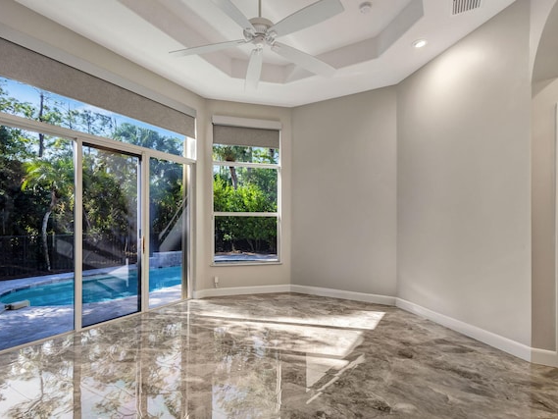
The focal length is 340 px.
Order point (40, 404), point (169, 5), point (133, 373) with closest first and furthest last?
point (40, 404), point (133, 373), point (169, 5)

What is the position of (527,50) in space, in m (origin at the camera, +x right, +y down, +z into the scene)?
(2.12, -1.36, 2.91)

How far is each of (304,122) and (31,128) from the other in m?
3.71

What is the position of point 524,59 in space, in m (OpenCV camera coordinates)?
(2.12, -1.30, 2.93)

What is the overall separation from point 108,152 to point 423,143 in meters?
3.83

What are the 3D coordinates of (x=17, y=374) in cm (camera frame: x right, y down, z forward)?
(-204, 128, 263)

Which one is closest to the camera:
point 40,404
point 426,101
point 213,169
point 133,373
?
point 40,404

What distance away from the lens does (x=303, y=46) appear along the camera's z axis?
4.22m

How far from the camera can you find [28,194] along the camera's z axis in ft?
10.6

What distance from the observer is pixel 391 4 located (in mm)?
3369

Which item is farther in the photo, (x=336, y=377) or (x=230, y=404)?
(x=336, y=377)

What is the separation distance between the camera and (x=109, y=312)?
13.2 ft

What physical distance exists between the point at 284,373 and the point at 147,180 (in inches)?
119

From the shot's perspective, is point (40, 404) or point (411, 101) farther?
point (411, 101)

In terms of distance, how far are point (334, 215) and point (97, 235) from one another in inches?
128

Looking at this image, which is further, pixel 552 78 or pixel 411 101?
pixel 411 101

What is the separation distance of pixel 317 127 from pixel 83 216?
3.56 m

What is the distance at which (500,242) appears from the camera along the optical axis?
3148 mm

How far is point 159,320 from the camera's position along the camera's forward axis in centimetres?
408

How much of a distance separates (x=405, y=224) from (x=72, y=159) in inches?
161

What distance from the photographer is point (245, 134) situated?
5.50 meters

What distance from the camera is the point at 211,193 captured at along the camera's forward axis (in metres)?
5.37

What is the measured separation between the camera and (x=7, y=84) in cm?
303
